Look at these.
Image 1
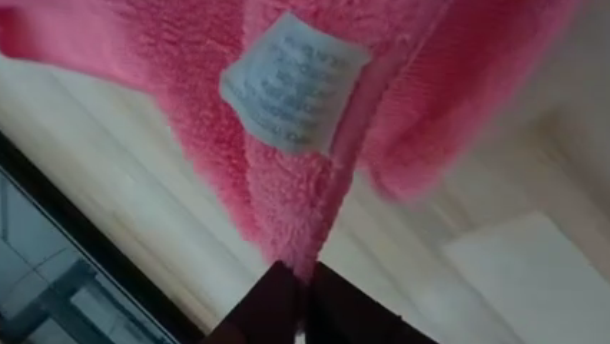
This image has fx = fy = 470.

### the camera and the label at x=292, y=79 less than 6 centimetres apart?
No

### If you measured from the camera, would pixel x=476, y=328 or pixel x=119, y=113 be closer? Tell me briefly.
The nearer one is pixel x=476, y=328.

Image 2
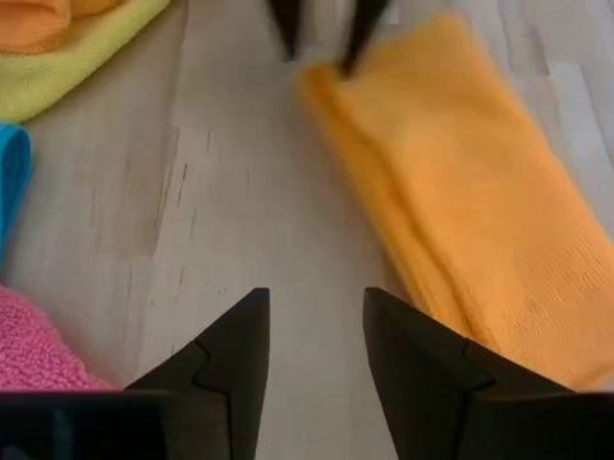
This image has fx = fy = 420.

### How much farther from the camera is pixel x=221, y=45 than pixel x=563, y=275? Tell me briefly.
Pixel x=221, y=45 is 4.0 centimetres farther back.

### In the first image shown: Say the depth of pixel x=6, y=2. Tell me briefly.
22.0 centimetres or so.

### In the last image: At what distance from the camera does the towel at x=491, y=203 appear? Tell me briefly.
Approximately 21.5 centimetres.

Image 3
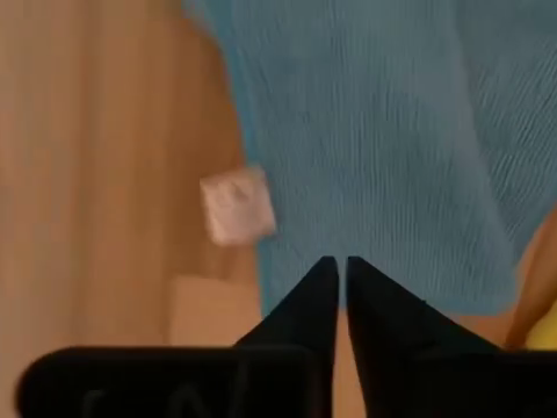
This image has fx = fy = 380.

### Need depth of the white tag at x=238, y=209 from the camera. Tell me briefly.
The depth is 12.9 centimetres.

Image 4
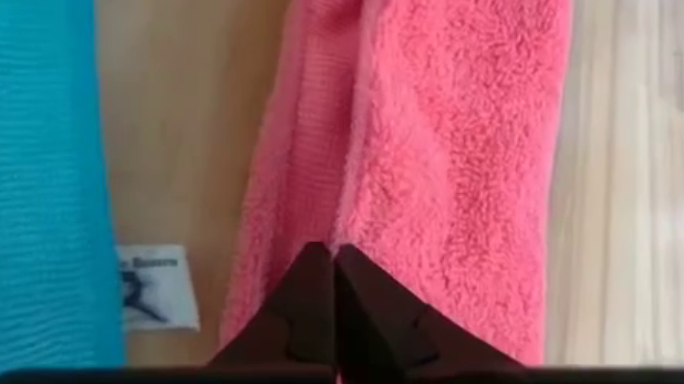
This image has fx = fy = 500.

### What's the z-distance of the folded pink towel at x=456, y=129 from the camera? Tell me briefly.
The folded pink towel at x=456, y=129 sits about 14.7 centimetres away.

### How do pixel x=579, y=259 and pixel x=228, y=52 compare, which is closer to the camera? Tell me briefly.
Pixel x=228, y=52 is nearer.

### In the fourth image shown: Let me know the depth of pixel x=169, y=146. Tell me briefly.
Somewhere near 12.4 centimetres.

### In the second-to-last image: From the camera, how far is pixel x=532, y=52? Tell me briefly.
Approximately 11.6 centimetres.

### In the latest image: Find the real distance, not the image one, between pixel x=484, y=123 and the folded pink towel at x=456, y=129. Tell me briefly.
Close to 1.1 centimetres.

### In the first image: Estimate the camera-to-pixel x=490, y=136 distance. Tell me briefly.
Pixel x=490, y=136 sits about 13.6 centimetres away.

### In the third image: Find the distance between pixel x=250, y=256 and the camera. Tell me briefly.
Its depth is about 13.5 centimetres.

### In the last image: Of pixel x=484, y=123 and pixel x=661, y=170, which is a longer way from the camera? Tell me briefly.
I'd go with pixel x=661, y=170.

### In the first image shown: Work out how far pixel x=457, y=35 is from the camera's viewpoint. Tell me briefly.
Depth: 12.2 centimetres.

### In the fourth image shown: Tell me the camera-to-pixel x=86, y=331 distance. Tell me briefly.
That's 9.9 centimetres.

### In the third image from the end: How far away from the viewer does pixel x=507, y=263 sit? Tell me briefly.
I'd say 20.5 centimetres.

